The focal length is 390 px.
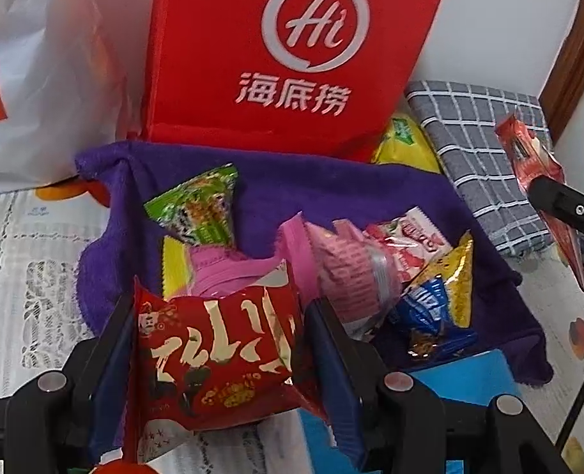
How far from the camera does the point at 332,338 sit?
0.307ft

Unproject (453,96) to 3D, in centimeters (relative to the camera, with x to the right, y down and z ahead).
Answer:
(21.5, -17.2, 45.3)

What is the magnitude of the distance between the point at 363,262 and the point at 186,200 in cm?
11.7

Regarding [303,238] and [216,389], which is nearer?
[216,389]

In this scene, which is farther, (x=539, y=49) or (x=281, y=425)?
(x=539, y=49)

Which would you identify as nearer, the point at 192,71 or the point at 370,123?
the point at 192,71

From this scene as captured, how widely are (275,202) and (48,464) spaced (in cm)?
29.9

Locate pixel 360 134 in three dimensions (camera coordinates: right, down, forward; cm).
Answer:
(6.7, -9.5, 35.9)

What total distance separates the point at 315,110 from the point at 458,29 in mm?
305

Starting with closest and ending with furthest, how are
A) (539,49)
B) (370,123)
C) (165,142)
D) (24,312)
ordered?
(24,312) → (165,142) → (370,123) → (539,49)

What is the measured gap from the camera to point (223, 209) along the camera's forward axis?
250mm

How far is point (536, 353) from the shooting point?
28.1 cm

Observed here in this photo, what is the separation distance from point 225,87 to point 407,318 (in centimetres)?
21.8

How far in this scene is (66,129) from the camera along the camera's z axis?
236 millimetres

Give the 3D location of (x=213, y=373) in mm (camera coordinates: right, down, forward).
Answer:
(-18, 34, 92)

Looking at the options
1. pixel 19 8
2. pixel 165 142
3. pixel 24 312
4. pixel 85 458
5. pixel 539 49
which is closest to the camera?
pixel 85 458

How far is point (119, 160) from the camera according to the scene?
26.4 cm

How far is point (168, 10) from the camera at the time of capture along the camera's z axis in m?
0.219

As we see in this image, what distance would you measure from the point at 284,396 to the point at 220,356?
20 mm

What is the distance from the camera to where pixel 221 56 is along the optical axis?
0.260 meters

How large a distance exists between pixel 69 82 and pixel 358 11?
216 mm

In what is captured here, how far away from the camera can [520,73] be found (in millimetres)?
553

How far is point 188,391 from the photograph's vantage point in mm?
89
